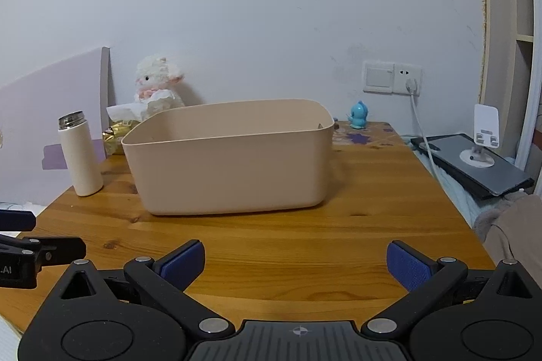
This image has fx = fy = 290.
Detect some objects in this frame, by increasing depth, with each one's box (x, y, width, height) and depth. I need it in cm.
- beige plastic bin: [122, 99, 211, 116]; 33.9 cm
- white thermos bottle: [58, 111, 45, 86]; 40.5 cm
- white phone stand: [460, 104, 40, 64]; 56.3 cm
- gold foil bag: [102, 121, 38, 35]; 60.5 cm
- white plush toy: [135, 56, 49, 50]; 65.0 cm
- blue figurine: [348, 100, 20, 29]; 71.2 cm
- white wall socket: [392, 63, 31, 33]; 73.4 cm
- white power plug: [405, 78, 13, 18]; 73.5 cm

